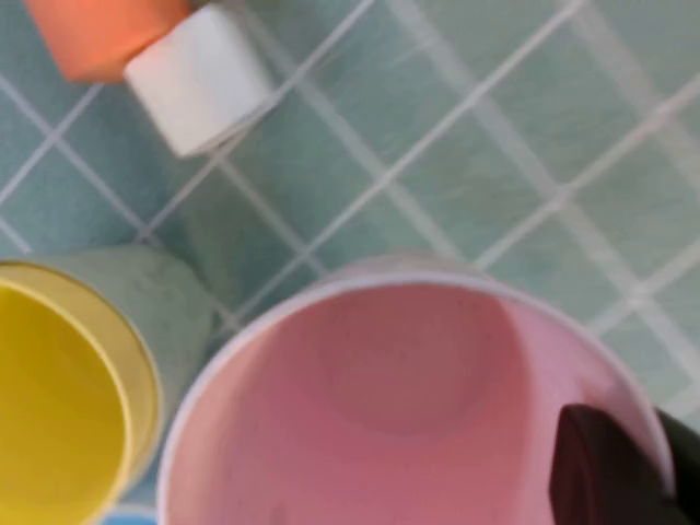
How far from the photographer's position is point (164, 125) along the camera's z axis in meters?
0.23

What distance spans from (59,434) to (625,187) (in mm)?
219

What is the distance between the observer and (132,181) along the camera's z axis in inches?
10.36

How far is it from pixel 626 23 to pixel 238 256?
167 millimetres

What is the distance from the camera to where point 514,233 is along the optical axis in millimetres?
258

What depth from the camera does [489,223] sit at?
25.7 cm

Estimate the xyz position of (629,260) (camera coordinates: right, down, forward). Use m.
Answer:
(0.112, -0.005, 0.259)

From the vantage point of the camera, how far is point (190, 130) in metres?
0.23

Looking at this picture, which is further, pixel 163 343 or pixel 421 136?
pixel 421 136

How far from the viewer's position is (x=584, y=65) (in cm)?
24.0

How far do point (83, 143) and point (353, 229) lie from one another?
11.1 centimetres

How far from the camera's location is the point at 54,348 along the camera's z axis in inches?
9.25

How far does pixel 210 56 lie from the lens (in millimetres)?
221

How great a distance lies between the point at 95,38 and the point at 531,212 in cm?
16.6

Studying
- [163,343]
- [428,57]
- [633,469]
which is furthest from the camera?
[428,57]

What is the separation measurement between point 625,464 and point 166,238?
0.21 m

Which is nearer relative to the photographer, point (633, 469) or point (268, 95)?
point (633, 469)

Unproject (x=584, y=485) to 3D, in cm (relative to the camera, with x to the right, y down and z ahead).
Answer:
(3.4, 3.0, 9.3)

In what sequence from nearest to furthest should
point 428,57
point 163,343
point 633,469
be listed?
point 633,469 < point 163,343 < point 428,57

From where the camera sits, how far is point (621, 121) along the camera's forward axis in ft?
0.81

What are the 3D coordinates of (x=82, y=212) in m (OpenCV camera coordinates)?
(-0.105, -0.024, 0.269)

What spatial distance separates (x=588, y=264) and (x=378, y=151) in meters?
0.09

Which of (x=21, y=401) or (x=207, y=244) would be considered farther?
(x=207, y=244)
